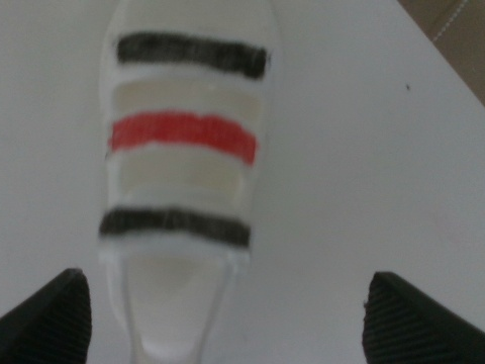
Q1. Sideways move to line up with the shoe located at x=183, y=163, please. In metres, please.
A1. left by 0.011 m

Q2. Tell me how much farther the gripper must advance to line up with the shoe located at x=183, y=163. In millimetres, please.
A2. 12 mm

